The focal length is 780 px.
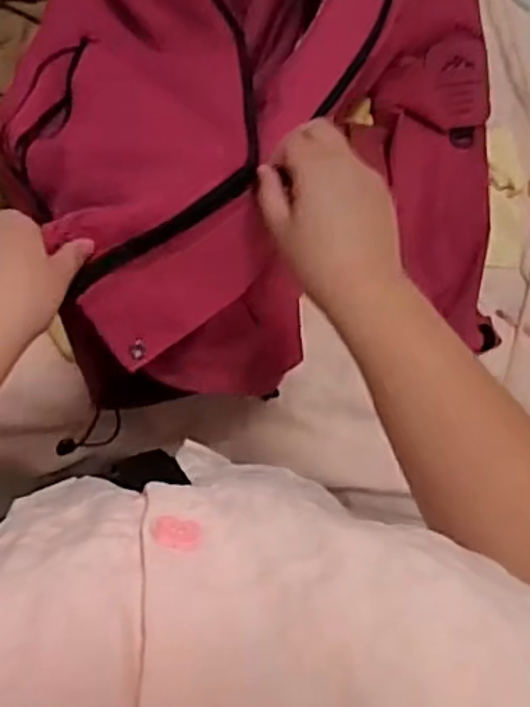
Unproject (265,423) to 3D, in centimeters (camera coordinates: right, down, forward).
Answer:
(-0.2, 7.2, 81.9)

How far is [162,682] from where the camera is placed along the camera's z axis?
21.4cm

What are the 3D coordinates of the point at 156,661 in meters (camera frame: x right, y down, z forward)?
(-0.031, 0.085, 0.219)

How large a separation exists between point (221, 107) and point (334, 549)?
1.429 ft

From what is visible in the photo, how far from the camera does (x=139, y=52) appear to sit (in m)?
0.635

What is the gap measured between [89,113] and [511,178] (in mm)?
466

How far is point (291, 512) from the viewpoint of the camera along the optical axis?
0.917 ft

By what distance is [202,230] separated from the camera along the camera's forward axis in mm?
496

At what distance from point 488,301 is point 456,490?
48.7cm

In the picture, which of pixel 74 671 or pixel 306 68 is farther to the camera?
pixel 306 68

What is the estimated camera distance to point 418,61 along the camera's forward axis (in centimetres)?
79.4

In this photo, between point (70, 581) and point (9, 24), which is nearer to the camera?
point (70, 581)

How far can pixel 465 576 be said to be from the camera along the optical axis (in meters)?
0.257

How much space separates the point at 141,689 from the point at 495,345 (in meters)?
0.682

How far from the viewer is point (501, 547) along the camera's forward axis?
392 millimetres

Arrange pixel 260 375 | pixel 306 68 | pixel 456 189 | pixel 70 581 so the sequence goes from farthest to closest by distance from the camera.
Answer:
pixel 456 189, pixel 260 375, pixel 306 68, pixel 70 581

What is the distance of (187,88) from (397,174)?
27.1 centimetres

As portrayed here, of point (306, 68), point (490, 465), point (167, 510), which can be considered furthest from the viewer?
point (306, 68)

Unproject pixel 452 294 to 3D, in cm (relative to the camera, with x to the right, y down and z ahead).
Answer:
(18.9, -6.1, 80.7)

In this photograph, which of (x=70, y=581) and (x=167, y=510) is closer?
(x=70, y=581)

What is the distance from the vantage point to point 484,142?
834 millimetres

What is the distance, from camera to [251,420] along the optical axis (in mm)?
825

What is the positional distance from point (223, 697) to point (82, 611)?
0.156 feet
